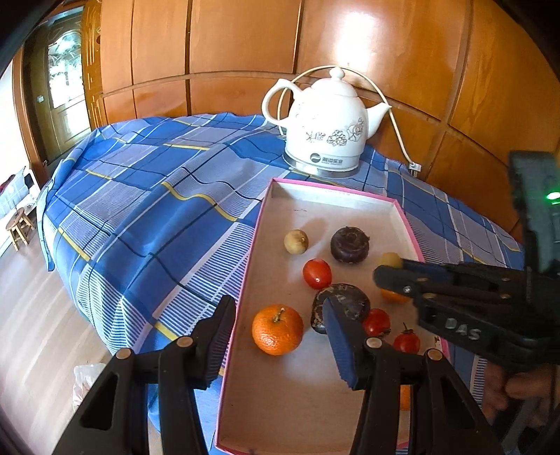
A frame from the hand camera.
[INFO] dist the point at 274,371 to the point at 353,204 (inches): 10
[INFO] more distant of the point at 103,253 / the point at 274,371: point at 103,253
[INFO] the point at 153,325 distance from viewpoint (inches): 6
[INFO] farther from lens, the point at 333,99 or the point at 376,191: point at 376,191
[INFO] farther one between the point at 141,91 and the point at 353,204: point at 141,91
